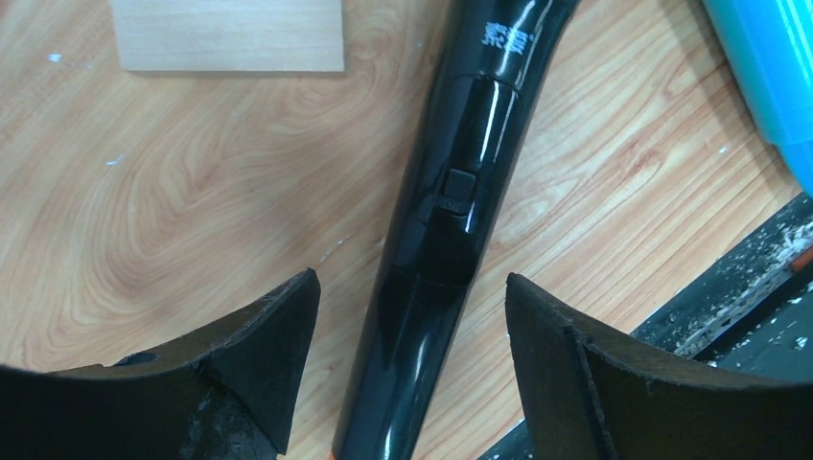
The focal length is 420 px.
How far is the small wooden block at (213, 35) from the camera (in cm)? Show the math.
Physical size: about 7.5 cm
Edges: (116, 35), (342, 35)
Apparent size = 342 - 116 = 226 px
Distance = focal length * physical size / apparent size = 420 * 7.5 / 226 = 13.9 cm
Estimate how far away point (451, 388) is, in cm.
18.5
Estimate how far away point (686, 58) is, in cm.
16.4
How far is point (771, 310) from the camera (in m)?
0.189
